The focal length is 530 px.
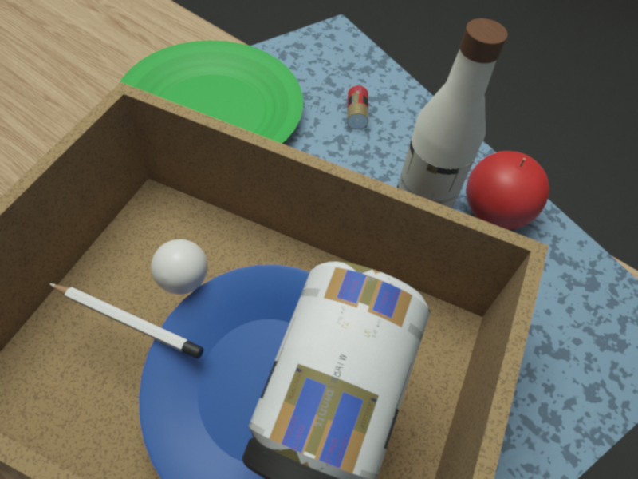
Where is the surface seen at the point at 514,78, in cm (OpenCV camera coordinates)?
(80.0, -65.7, 217.4)

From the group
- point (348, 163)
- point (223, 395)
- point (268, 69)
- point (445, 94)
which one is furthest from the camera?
point (268, 69)

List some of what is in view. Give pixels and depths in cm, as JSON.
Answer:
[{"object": "battery", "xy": [357, 107], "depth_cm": 63.2}, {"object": "jar", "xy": [337, 377], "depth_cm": 29.5}, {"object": "bottle", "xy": [454, 119], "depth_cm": 43.1}, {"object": "pencil", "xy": [131, 321], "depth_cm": 40.8}]

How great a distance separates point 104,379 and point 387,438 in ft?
0.868

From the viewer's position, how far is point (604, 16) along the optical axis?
247.9cm

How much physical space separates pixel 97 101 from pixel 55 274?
253mm

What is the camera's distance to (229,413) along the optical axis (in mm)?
397

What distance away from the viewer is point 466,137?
440 mm

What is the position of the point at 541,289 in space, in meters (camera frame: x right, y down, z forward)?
(0.225, 0.050, 0.538)

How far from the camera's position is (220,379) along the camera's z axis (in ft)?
1.333

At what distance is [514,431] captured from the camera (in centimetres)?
45.6

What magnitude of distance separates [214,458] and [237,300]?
0.116m

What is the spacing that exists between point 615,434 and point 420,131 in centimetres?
31.1

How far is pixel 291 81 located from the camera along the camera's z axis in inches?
25.95

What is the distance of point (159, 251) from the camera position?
0.401 metres

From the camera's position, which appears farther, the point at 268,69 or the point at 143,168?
the point at 268,69

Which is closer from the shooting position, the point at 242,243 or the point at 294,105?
the point at 242,243

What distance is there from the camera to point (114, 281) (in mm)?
505
